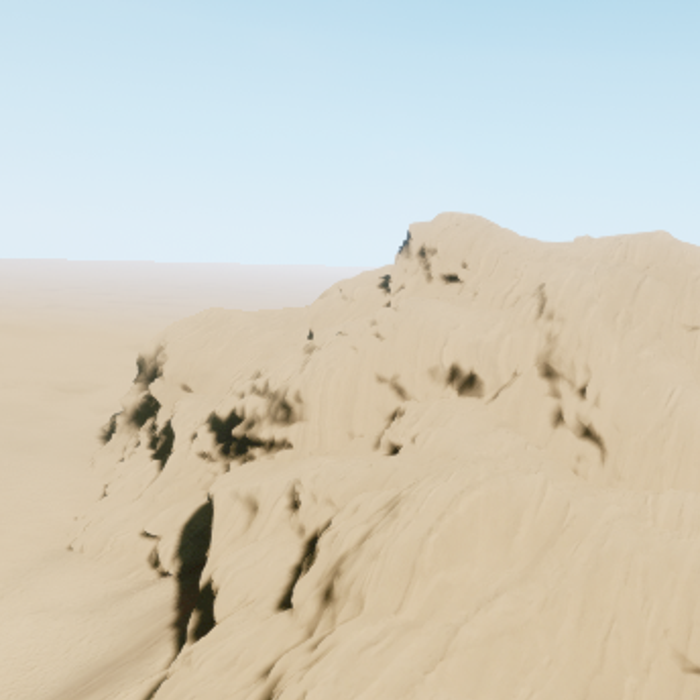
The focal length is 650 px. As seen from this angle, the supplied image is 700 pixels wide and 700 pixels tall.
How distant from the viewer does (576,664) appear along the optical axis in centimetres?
2390

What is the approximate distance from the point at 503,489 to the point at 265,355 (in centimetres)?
4218

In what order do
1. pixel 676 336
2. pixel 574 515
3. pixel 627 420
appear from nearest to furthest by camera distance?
1. pixel 574 515
2. pixel 627 420
3. pixel 676 336

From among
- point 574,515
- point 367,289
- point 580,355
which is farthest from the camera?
point 367,289

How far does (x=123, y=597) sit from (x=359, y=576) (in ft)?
77.5

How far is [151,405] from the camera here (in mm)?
69688

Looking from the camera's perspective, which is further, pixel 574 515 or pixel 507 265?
pixel 507 265

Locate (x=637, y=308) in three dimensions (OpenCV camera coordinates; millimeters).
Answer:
(21773, -3121, 46023)

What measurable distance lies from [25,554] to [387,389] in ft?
89.2

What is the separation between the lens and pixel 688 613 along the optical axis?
2632cm

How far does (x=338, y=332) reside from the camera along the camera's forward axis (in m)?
48.4

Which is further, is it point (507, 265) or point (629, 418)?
point (507, 265)

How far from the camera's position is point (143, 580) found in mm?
45932

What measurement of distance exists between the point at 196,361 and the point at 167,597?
3033 centimetres

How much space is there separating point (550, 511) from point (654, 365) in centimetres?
1870

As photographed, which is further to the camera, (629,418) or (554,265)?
(554,265)

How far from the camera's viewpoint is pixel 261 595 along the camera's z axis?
101 ft

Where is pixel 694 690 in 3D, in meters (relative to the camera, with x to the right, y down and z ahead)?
(14.18, 14.06, 24.78)

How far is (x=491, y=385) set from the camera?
145ft

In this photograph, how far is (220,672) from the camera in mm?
25766

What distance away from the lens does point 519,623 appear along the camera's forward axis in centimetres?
2405

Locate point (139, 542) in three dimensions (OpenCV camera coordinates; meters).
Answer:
(-14.03, 13.35, 48.69)

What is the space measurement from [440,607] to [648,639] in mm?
9498
